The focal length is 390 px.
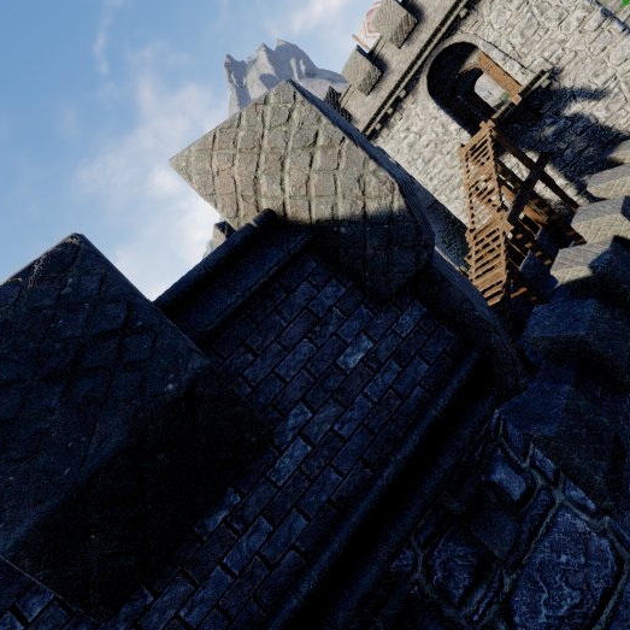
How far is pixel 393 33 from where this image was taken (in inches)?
728

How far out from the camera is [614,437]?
7908 millimetres

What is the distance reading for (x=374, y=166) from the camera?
2.90 meters

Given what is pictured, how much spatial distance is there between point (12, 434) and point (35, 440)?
119 mm

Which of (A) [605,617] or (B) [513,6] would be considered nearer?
(A) [605,617]

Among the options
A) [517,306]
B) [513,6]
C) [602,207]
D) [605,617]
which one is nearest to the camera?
[605,617]

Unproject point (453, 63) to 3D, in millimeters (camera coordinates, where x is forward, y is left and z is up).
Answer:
(19792, -7060, 12959)

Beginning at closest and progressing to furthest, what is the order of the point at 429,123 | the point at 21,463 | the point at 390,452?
the point at 21,463 → the point at 390,452 → the point at 429,123

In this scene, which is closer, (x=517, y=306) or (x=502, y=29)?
(x=517, y=306)

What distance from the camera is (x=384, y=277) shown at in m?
3.15

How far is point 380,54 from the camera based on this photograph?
19614 mm

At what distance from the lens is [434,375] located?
3.21 meters

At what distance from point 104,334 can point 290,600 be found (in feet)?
6.72

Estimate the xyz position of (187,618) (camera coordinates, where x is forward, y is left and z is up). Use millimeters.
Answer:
(2408, 795, -1870)

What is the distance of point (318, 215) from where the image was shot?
314cm

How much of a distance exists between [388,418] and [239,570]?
1.45 metres

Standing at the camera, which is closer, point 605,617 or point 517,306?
point 605,617

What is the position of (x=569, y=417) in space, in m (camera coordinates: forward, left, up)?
(7.59, -4.72, -1.89)

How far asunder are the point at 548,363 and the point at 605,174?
9.93 m

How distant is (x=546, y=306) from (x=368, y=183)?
368 inches

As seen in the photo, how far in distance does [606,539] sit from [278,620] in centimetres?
317

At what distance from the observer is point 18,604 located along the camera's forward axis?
2212 mm

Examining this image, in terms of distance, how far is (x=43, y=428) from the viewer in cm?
200
